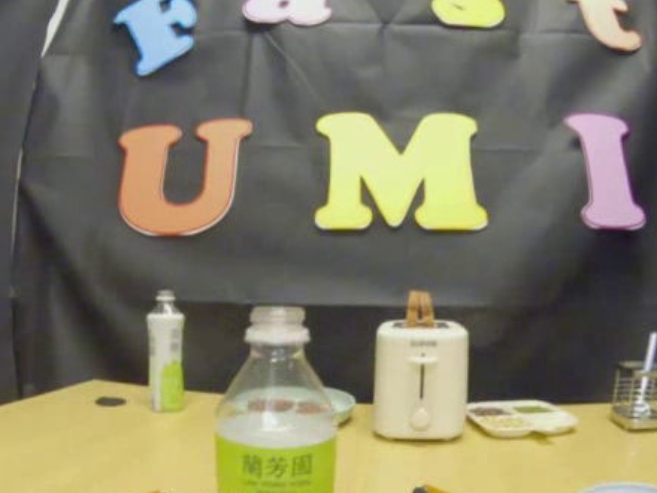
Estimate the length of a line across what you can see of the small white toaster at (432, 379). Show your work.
Actual size ≈ 11.8 cm
Edge pixels: (376, 378), (467, 381)
Size in the image = √((467 - 376)² + (381 - 378)²) = 91 px
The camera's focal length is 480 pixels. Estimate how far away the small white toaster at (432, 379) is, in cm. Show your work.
Depth = focal length · actual size / size in the image = 480 · 11.8 / 91 = 62.2 cm
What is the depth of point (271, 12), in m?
0.979
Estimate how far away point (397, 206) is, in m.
0.900
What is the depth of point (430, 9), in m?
0.914
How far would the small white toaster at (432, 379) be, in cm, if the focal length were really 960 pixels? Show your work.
Depth = focal length · actual size / size in the image = 960 · 11.8 / 91 = 124.5 cm
